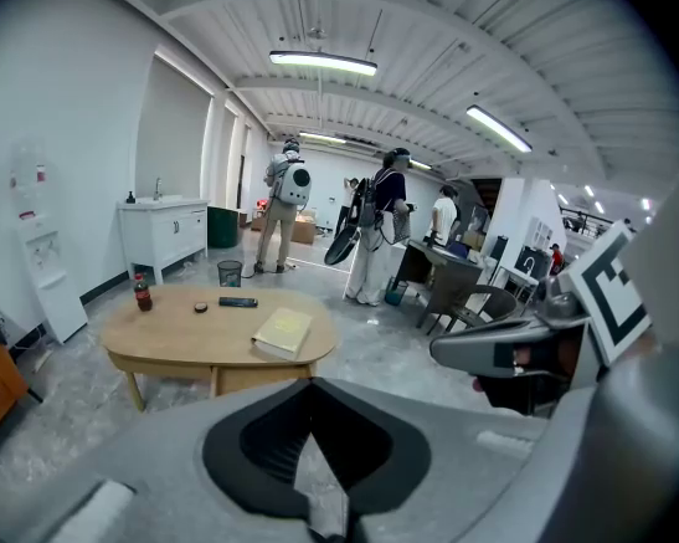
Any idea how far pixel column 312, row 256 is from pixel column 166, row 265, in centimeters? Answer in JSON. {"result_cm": 222.9}
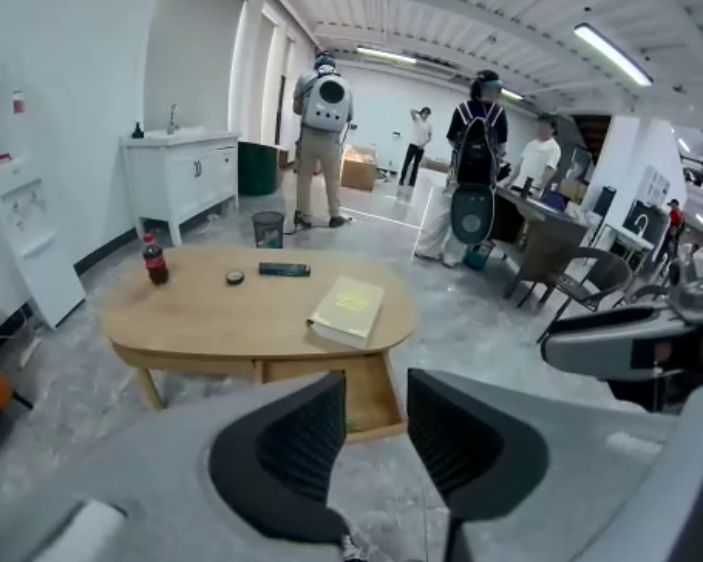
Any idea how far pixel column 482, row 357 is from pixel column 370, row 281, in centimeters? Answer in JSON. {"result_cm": 85.3}
